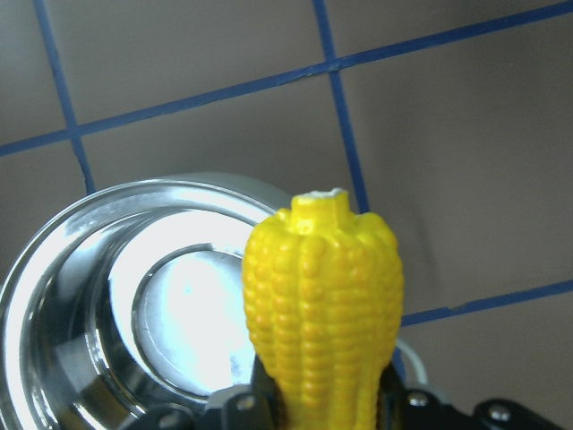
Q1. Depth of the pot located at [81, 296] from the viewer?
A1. Maybe 12.3 inches.

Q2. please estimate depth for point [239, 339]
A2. The depth is 13.6 inches.

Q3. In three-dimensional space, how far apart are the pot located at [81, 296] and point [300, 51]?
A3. Somewhere around 10.6 inches.

